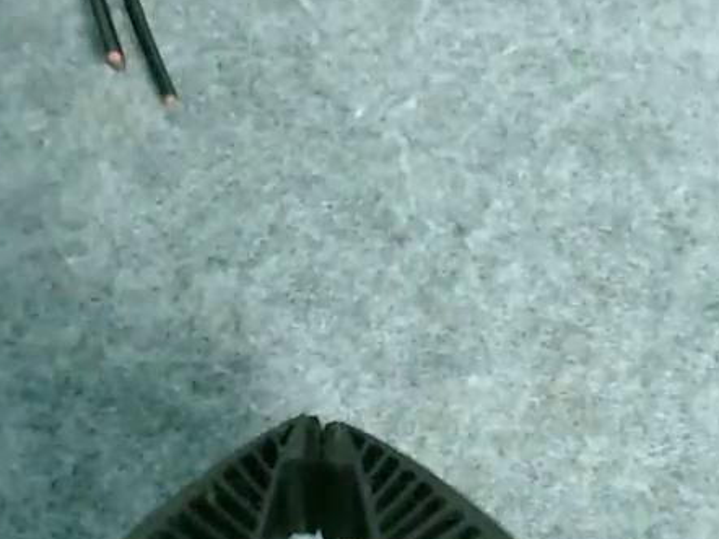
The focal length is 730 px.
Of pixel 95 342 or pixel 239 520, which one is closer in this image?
pixel 239 520

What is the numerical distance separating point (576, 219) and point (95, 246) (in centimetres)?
10.6

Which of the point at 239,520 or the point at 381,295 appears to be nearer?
the point at 239,520

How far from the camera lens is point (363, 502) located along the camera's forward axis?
10.3 cm

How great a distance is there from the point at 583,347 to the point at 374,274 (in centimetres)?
5.0

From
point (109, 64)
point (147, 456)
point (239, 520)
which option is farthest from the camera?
point (109, 64)

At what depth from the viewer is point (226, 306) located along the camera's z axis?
15.2cm

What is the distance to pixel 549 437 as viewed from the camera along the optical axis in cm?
15.6

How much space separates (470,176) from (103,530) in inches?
4.20

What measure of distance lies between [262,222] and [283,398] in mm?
38

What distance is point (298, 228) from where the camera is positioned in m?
0.158

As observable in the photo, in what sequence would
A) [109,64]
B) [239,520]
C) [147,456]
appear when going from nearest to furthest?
1. [239,520]
2. [147,456]
3. [109,64]

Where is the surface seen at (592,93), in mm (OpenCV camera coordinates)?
(58, -43, 182)

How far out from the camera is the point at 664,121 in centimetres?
18.4

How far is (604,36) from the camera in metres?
0.187

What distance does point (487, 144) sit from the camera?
0.173 metres

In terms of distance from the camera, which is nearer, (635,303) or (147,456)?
(147,456)

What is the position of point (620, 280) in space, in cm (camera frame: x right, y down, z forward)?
(6.0, 0.3, 16.8)

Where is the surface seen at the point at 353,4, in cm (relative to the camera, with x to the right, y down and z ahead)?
(-0.1, -6.3, 17.7)

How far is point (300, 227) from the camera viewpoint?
0.521ft

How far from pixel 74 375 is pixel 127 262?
2.4 cm

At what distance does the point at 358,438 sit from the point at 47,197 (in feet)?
0.269

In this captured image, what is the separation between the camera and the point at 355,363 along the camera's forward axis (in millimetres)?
153
